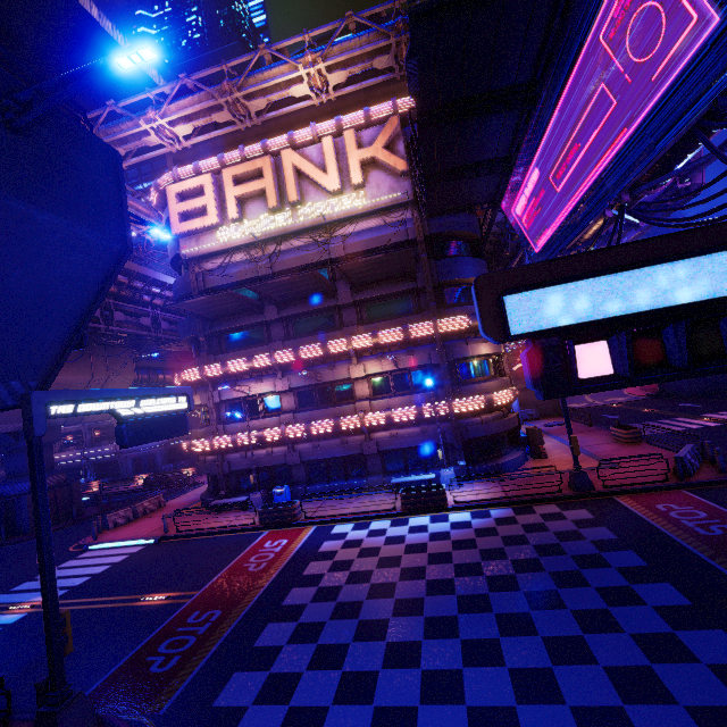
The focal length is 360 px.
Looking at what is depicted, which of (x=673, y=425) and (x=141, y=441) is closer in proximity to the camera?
(x=141, y=441)

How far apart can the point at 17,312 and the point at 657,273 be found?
38.4ft

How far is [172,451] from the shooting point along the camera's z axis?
50.7 metres

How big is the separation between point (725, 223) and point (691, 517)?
43.9 feet

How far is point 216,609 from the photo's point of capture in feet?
39.2

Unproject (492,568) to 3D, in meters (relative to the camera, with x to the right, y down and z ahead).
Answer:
(4.12, 6.55, 11.61)

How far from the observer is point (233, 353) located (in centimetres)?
2425

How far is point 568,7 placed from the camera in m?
9.73

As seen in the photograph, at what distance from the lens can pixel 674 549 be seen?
432 inches

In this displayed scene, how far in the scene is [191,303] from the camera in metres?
20.9

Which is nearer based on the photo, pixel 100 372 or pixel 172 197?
pixel 172 197

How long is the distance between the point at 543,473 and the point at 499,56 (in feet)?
61.1

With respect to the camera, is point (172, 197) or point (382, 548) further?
point (172, 197)

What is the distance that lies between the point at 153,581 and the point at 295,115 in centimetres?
2873

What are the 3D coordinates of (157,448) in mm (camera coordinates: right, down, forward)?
(-26888, 11037, 47406)

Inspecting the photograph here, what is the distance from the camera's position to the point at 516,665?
771cm

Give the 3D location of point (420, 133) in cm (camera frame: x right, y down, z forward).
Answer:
(225, -903, 1427)

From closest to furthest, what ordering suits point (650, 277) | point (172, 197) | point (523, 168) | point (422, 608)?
1. point (650, 277)
2. point (422, 608)
3. point (523, 168)
4. point (172, 197)

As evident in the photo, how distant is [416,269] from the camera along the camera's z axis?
21.9 meters

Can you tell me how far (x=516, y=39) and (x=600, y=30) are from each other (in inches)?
109

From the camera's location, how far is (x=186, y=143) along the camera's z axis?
77.2 ft

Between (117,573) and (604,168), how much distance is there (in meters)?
24.7

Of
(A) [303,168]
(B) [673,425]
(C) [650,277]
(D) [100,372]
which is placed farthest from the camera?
(D) [100,372]
